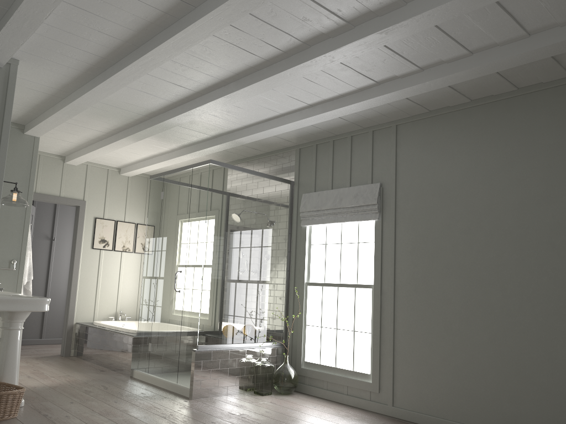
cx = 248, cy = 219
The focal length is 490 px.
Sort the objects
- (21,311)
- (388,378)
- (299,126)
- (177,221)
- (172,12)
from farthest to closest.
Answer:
1. (177,221)
2. (299,126)
3. (388,378)
4. (21,311)
5. (172,12)

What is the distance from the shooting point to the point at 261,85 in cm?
391

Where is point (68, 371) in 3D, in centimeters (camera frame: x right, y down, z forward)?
(-211, 177, 570)

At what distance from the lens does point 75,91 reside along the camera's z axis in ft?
14.7

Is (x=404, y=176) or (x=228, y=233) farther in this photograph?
(x=228, y=233)

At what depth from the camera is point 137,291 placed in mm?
7533

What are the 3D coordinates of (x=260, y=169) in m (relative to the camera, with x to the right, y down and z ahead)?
(0.15, -0.64, 6.24)

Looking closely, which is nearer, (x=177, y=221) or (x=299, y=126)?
(x=299, y=126)

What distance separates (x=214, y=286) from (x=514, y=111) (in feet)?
10.2

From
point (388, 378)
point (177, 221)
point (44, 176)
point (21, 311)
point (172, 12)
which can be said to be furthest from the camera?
point (44, 176)

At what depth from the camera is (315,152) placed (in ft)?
18.2

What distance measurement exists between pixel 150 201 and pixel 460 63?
368 centimetres

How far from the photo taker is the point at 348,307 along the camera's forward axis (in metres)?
4.94

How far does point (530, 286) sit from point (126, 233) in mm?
5503

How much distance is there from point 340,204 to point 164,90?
2116 mm

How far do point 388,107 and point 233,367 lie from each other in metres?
2.96

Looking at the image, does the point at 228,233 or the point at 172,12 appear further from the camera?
the point at 228,233

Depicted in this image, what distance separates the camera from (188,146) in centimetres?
609

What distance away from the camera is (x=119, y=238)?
737cm

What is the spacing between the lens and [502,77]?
3743mm

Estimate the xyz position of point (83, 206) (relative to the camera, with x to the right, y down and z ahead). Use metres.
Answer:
(-2.38, -0.19, 7.03)

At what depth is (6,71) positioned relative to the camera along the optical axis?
3.86 metres

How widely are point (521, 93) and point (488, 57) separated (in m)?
0.80
